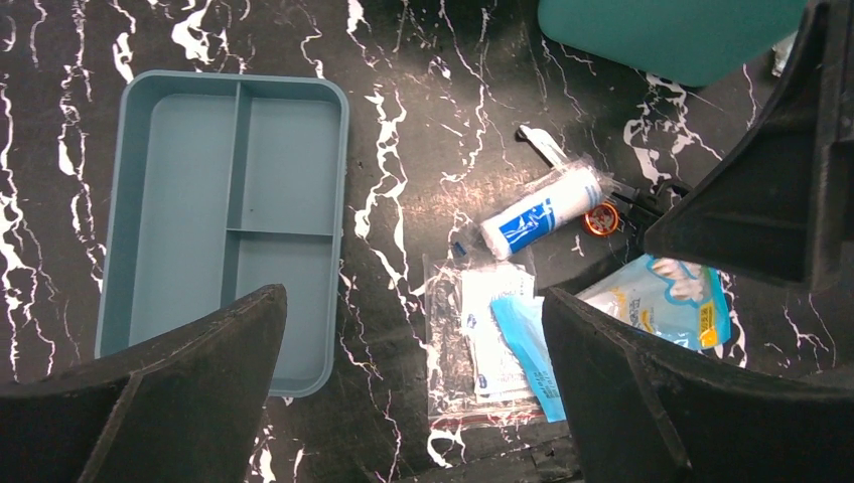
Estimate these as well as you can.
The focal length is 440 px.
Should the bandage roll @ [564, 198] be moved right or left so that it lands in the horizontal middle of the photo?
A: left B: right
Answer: A
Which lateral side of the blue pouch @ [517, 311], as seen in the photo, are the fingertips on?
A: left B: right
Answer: A
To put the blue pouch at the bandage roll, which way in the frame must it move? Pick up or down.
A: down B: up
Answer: B
